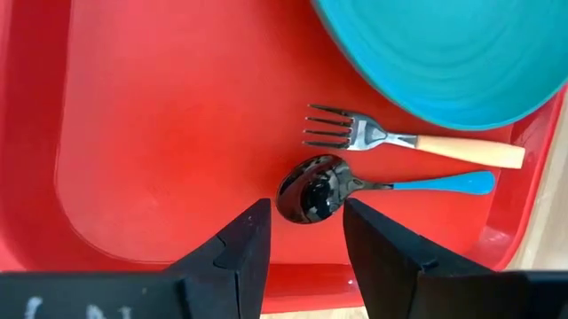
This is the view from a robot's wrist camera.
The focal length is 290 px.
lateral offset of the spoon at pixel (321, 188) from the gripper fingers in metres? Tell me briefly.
0.010 m right, more or less.

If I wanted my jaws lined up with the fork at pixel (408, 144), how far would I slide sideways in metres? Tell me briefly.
0.073 m right, more or less.

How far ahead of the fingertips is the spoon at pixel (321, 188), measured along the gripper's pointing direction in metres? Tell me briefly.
Close to 0.050 m.

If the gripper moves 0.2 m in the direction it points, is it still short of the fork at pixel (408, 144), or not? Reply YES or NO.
NO

